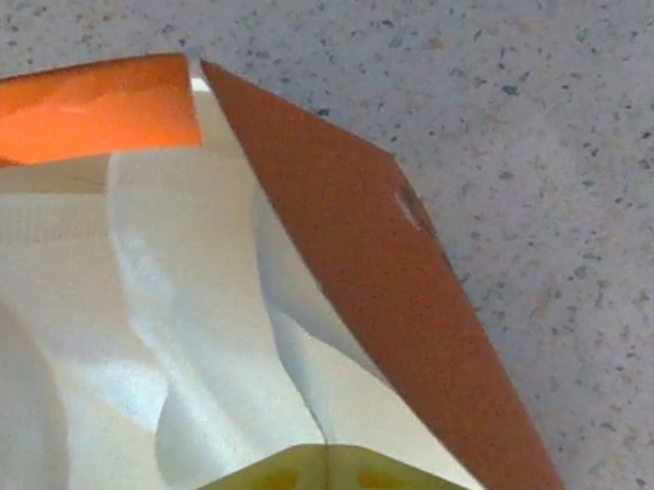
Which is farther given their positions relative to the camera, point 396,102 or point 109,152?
point 396,102

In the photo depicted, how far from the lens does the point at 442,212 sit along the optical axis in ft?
0.69

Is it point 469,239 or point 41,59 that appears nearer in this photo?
point 469,239

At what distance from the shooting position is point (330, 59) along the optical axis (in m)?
0.22

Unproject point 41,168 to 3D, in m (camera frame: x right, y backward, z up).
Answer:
(-0.042, -0.102, 0.011)

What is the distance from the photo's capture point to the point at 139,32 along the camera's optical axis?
0.749ft

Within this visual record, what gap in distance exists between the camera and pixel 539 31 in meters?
0.21

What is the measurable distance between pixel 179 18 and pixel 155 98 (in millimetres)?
155

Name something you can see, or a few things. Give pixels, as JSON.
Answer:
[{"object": "white paper coffee filter", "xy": [175, 325]}]

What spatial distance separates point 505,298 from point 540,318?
0.45 inches

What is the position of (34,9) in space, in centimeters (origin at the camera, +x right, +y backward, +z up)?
(-10.0, -23.4, 8.0)

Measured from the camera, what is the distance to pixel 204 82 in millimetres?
84

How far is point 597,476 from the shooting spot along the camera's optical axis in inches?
7.71

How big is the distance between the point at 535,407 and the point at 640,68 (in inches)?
4.13

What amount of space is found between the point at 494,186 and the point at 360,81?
53 mm

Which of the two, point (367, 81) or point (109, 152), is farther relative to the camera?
point (367, 81)

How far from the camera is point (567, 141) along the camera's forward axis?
207 millimetres

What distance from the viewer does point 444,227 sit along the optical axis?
209mm
